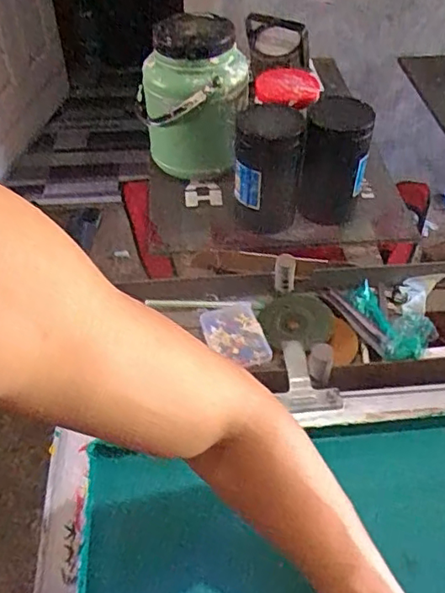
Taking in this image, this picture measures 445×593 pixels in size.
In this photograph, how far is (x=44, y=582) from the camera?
509 mm

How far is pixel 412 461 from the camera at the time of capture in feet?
1.95

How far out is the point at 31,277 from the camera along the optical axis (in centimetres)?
25.9

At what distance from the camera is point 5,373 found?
0.26 metres

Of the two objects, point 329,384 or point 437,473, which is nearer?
point 437,473

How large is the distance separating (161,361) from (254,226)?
583 mm

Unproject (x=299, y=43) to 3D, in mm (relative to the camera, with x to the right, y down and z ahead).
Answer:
(151, -499, 1106)

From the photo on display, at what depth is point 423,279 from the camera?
806 mm

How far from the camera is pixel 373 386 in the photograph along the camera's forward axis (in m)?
0.65

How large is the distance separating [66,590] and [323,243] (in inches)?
22.63

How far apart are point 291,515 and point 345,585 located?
0.07m

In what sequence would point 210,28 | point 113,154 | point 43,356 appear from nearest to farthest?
1. point 43,356
2. point 210,28
3. point 113,154

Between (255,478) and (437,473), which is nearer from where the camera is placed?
(255,478)

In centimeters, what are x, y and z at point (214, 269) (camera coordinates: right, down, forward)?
(-1.2, -3.9, 82.5)

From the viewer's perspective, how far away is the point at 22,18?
934mm

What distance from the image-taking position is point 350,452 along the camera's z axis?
0.61 meters

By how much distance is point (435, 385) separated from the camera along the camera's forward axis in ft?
2.12

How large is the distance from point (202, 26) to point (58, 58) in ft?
0.83

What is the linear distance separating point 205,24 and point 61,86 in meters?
0.27

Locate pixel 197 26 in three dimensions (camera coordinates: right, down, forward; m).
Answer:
(-0.038, -0.401, 0.836)

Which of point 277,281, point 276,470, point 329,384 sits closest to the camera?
point 276,470

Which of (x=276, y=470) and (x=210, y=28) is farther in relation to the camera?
(x=210, y=28)

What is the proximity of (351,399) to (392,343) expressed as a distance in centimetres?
8.8
